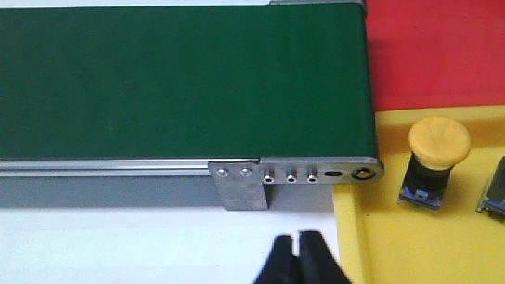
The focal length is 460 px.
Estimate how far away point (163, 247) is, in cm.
33.8
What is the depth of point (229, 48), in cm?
35.1
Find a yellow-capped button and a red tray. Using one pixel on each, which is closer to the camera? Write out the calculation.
Yellow-capped button: pixel (438, 138), depth ≈ 29.0 cm
Red tray: pixel (475, 24), depth ≈ 45.3 cm
Compare the depths: 29.0 < 45.3
Closer to the camera: yellow-capped button
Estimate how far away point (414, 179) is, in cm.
31.8
